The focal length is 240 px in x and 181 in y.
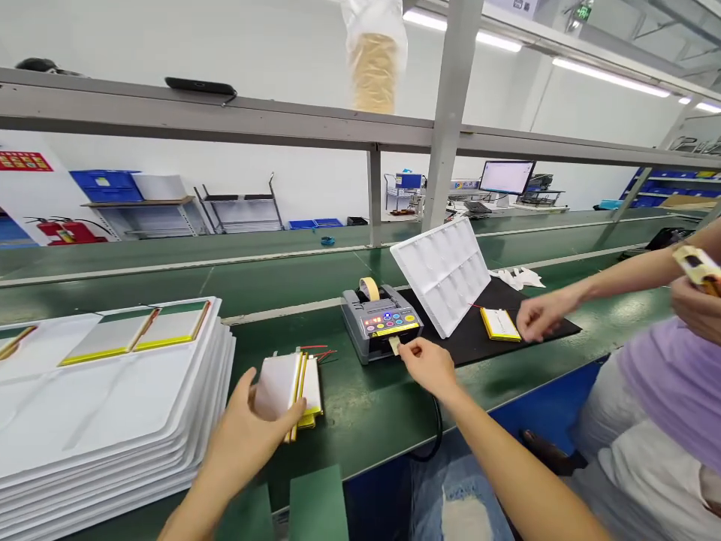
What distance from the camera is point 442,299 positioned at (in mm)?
531

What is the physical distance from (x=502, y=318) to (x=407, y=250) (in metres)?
0.339

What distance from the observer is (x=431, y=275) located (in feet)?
1.675

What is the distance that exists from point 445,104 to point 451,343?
0.652m

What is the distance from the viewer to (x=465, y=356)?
1.544ft

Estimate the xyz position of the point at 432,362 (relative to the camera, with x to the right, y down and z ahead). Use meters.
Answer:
(0.107, 0.178, 0.334)

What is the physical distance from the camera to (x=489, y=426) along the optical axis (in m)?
0.262

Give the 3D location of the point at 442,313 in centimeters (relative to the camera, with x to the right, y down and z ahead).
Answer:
(18.5, 12.6, 50.6)

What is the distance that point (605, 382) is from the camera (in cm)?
36.9

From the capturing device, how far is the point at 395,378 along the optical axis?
441 mm

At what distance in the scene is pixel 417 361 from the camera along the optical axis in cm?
34.1

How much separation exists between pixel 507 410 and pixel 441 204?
1094 mm

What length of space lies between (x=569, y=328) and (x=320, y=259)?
82.2cm

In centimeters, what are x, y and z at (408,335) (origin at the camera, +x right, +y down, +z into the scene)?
(8.9, 15.5, 41.7)

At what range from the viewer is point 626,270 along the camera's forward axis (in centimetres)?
34.2

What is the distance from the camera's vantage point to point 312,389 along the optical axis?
39.7cm
